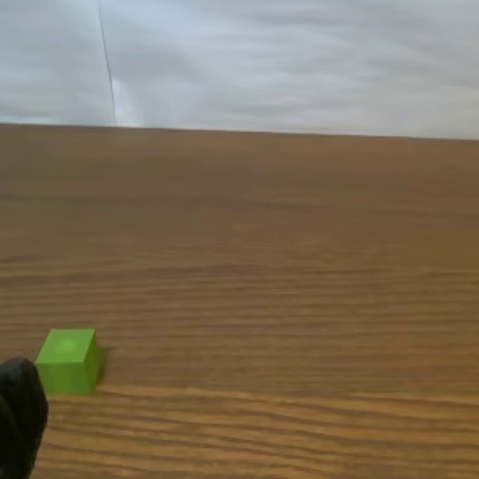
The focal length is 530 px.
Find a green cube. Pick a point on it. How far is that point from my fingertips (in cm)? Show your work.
Where the fingertips would meet: pixel (302, 391), depth ≈ 9.9 cm
Green cube: pixel (70, 361), depth ≈ 29.6 cm
Forward = object depth − fingertip depth = 29.6 − 9.9 = 19.7 cm
Right of the fingertips ≈ -12.9 cm
Down from the fingertips ≈ 4.4 cm
Distance = √(forward² + right² + down²) = √(19.7² + (-12.9)² + 4.4²) = 24.0 cm
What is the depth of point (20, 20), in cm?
57.8
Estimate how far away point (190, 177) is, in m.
0.53
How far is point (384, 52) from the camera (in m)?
0.59
